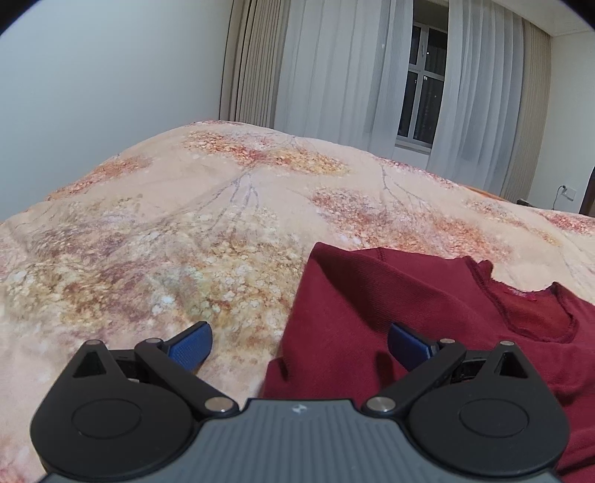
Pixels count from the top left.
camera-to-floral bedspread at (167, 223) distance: 23.1 cm
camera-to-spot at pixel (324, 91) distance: 218.5 cm
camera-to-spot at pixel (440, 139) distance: 219.5 cm
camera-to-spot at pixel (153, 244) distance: 20.0 cm
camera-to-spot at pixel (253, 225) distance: 25.5 cm
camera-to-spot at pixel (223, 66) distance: 208.2 cm
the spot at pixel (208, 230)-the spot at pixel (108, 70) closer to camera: the spot at pixel (208, 230)
